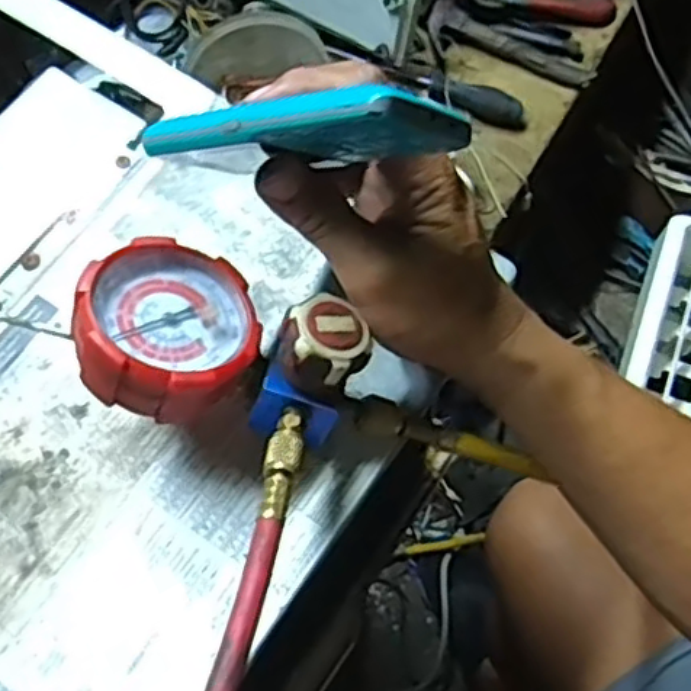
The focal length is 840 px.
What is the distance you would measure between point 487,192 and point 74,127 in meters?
0.584

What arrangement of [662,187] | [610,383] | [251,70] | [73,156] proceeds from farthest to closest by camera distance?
[662,187]
[251,70]
[73,156]
[610,383]

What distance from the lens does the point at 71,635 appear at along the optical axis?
36.1cm

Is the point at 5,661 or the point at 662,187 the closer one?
the point at 5,661

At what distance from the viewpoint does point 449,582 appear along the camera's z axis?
1082 millimetres

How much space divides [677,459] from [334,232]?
17.9 cm

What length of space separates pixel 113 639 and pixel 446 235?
0.723 ft

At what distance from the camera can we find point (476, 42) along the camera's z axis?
3.322 feet

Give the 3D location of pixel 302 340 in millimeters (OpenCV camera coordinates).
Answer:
(-17, -2, 329)

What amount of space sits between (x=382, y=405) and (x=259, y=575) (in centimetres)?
10.5

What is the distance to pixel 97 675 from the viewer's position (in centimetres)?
35.3

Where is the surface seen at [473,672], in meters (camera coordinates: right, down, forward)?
(0.166, 0.424, 1.069)

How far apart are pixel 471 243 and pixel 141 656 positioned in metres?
0.221

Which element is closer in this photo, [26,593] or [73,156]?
[26,593]

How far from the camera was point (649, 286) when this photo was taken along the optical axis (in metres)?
0.877

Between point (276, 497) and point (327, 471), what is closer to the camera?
point (276, 497)

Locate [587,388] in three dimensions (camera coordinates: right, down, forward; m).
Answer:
(0.104, 0.018, 0.356)

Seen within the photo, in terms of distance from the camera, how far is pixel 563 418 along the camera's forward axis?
1.171ft

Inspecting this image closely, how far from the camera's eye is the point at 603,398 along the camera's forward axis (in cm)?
35.8

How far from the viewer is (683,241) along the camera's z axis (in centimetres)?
88.1

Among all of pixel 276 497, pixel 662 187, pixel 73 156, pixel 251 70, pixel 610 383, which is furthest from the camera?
pixel 662 187

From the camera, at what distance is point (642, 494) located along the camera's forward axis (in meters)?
0.357

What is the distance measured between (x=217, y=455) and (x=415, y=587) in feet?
2.593
